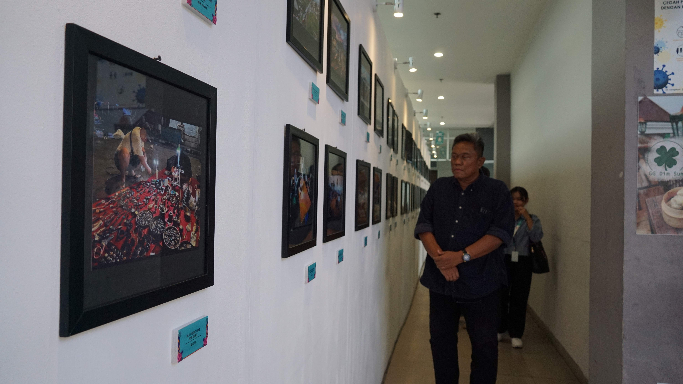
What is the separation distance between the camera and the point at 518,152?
997cm

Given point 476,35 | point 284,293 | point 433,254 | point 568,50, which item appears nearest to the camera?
point 284,293

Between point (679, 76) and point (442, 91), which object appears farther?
point (442, 91)

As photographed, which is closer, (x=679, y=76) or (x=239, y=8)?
(x=239, y=8)

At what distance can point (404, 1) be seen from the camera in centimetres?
730

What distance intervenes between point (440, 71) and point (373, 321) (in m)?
8.80

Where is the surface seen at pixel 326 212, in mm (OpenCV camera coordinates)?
(-84, 112, 2469)

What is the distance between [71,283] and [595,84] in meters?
3.49

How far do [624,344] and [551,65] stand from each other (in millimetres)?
5223

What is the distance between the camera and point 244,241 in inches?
56.7

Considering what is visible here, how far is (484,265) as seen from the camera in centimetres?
341

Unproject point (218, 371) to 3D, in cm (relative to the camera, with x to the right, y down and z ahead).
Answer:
(-35, 51, 129)

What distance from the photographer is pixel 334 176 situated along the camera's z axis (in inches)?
104

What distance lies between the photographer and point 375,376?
4266 millimetres

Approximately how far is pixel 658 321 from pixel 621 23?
1807mm

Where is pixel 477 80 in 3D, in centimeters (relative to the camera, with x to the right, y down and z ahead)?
(370, -302, 1240)

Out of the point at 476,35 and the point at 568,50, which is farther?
the point at 476,35

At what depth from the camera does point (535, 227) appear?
583 cm

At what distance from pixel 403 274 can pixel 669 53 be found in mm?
4967

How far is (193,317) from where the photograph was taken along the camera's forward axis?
1148 millimetres

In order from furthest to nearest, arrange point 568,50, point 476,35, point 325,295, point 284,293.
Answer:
point 476,35 → point 568,50 → point 325,295 → point 284,293

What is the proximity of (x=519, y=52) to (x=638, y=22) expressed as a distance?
7.68 meters

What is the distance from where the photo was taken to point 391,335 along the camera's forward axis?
556cm
